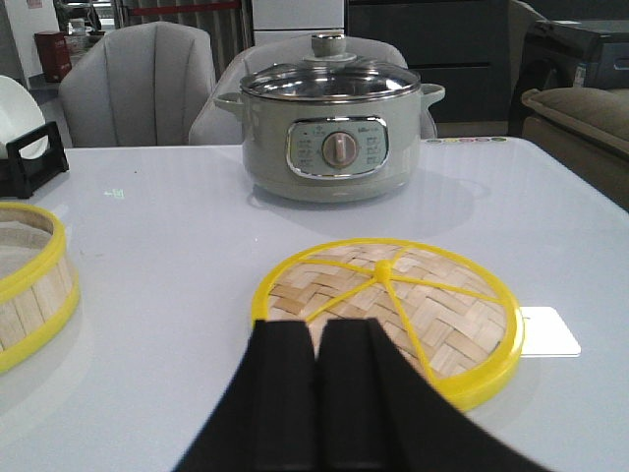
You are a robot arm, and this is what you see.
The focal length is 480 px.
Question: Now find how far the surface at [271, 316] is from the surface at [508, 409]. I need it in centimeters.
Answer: 18.1

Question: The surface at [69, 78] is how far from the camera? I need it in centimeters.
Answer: 145.7

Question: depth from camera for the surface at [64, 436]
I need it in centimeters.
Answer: 31.5

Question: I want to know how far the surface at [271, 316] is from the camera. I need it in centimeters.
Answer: 38.7

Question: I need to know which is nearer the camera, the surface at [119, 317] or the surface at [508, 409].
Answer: surface at [508, 409]

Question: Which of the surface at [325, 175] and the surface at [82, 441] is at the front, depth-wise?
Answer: surface at [82, 441]

